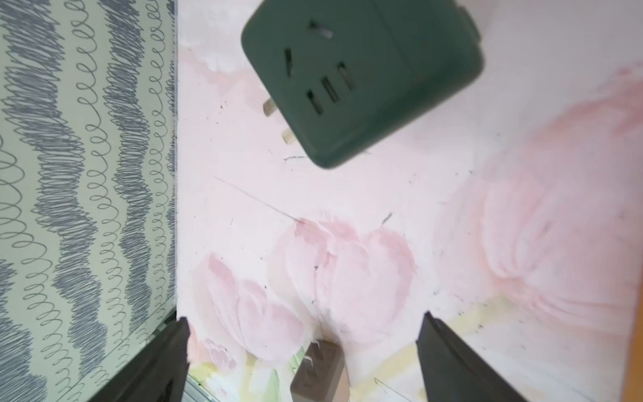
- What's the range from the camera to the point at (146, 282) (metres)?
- 0.321 metres
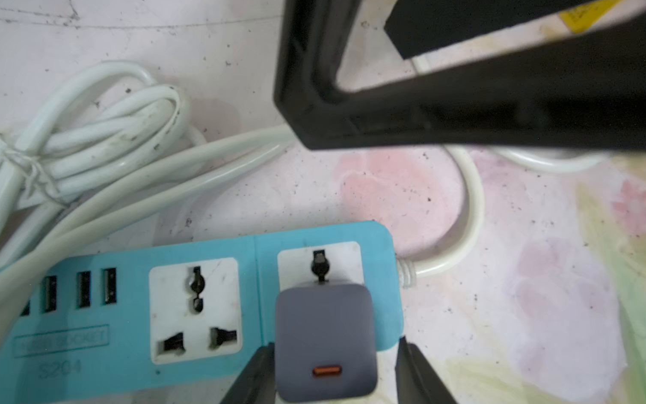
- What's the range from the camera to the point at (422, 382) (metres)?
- 0.076 metres
